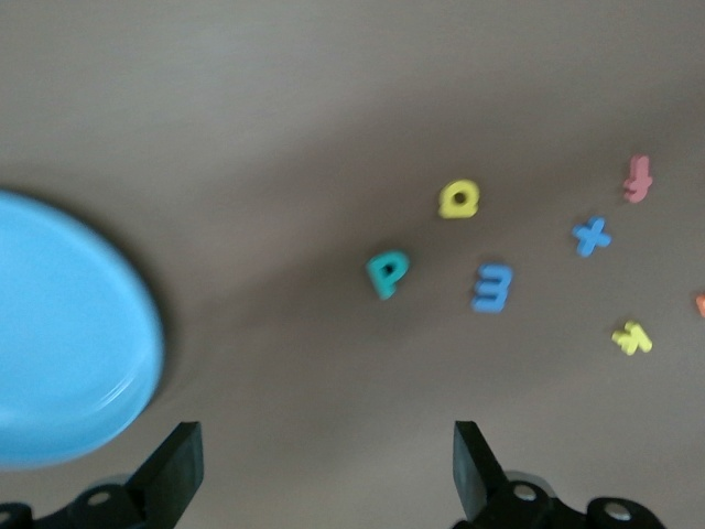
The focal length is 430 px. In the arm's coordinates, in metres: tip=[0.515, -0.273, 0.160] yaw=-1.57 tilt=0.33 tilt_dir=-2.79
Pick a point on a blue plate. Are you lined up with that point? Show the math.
Blue plate: at (66, 343)
Spot straight below the gripper: (315, 271)
Error right in the image: about -0.177 m
Error up in the image: about -0.038 m
Image right, in the arm's axes = (cos(yaw), sin(yaw)) = (cos(-1.57), sin(-1.57)) = (0.001, -1.000)
Image up, in the arm's axes = (-sin(yaw), cos(yaw)) = (1.000, 0.001)
Move = error right * image right + error up * image up = -0.177 * (0.001, -1.000) + (-0.038) * (1.000, 0.001) = (-0.038, 0.177) m
Goal = tip + move = (0.515, -0.273) + (-0.038, 0.177) = (0.477, -0.096) m
Distance to move = sqrt((-0.038)^2 + 0.177^2) = 0.181 m
Lined up (within 0.02 m)? 0.181 >= 0.02, so no
